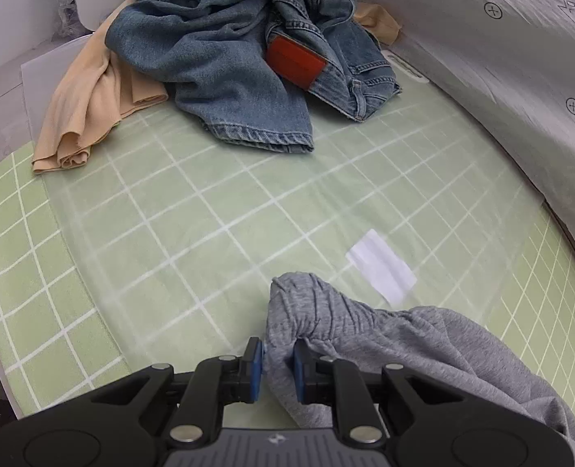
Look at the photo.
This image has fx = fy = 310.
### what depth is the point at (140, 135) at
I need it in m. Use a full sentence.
The camera is separated from the point at (140, 135) by 0.254 m.

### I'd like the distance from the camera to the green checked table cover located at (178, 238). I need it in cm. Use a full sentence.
The estimated depth of the green checked table cover located at (178, 238) from the camera is 21.1 cm.

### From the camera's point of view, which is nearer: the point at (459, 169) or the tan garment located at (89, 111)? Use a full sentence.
In this photo, of the point at (459, 169) and the tan garment located at (89, 111), the one closer to the camera is the tan garment located at (89, 111).

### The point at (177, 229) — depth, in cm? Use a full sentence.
From the viewpoint of this photo, the point at (177, 229) is 21.5 cm away.

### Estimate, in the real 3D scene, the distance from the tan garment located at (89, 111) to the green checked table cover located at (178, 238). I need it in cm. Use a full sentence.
The green checked table cover located at (178, 238) lies at a distance from the tan garment located at (89, 111) of about 15.0 cm.

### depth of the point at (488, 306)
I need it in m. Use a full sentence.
The estimated depth of the point at (488, 306) from the camera is 0.249 m.

